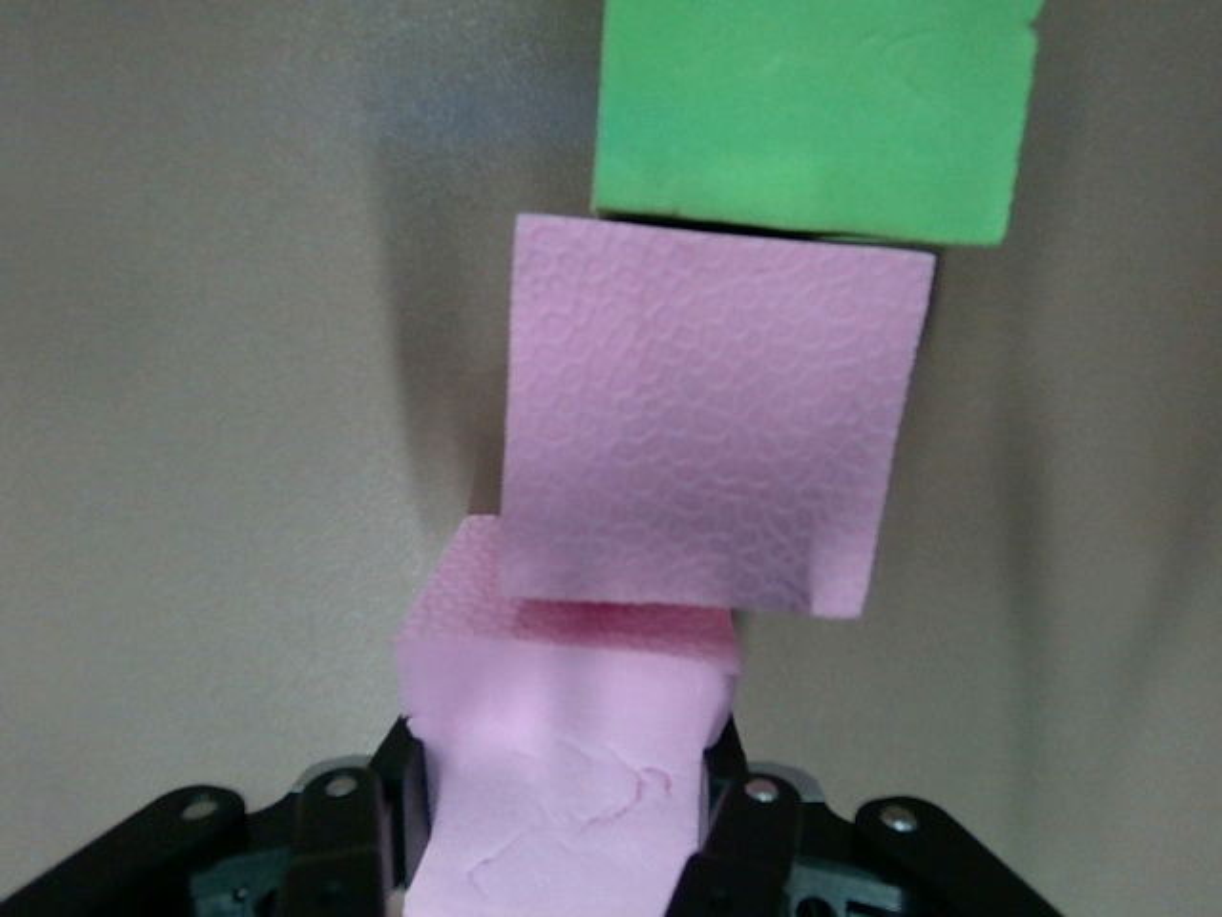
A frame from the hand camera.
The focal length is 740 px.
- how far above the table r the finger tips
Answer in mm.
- 29 mm
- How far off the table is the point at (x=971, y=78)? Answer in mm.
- 59 mm
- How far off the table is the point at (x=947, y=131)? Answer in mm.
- 59 mm
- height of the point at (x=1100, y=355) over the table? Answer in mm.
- 0 mm
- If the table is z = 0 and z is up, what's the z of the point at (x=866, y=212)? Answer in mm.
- 61 mm
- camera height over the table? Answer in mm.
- 168 mm
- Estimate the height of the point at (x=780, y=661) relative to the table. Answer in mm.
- 0 mm
